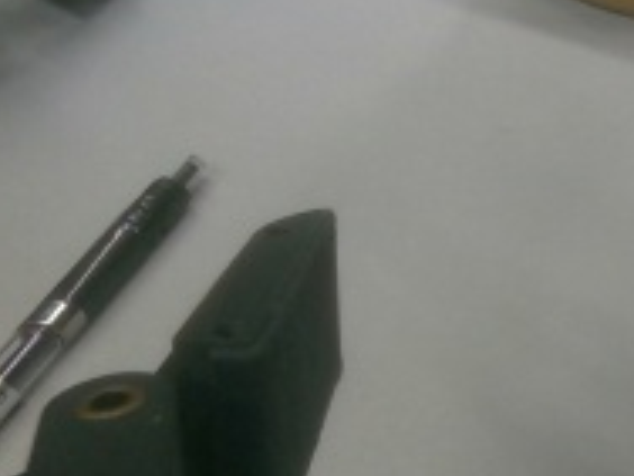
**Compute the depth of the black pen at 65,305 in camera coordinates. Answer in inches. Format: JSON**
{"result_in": 7.6}

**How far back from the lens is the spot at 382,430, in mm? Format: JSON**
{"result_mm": 157}

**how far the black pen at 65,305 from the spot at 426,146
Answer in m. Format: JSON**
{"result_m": 0.102}

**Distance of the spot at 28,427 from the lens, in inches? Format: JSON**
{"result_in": 7.3}

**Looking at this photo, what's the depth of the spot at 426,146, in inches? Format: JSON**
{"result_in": 8.2}

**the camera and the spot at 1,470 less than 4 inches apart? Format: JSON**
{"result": false}

